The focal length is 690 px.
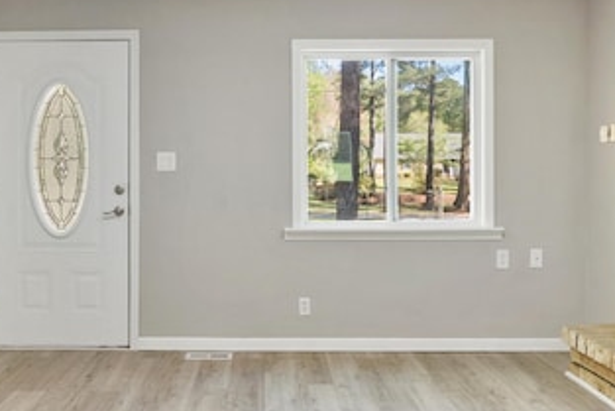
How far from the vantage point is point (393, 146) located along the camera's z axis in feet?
15.1

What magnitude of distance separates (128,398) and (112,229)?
126 cm

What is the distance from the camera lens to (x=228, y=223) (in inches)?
177

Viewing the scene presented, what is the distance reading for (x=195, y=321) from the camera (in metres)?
4.50

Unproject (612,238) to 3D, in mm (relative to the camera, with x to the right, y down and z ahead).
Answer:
(1847, 198, 4277)

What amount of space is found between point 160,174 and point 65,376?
136cm

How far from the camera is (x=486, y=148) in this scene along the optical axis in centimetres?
455

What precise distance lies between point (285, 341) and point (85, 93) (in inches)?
81.7

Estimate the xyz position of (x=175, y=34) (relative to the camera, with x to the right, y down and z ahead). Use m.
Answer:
(-0.86, -1.12, 4.43)

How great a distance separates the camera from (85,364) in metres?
4.16

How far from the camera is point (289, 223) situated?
451 cm

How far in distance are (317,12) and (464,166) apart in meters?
1.41

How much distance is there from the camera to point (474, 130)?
4.62 m

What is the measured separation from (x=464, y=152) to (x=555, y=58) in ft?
2.75

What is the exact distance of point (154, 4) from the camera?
14.5ft

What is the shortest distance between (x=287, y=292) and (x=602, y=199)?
206 centimetres

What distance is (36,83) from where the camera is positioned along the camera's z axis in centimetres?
442

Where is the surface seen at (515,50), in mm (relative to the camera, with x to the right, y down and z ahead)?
(1356, -1017, 4514)
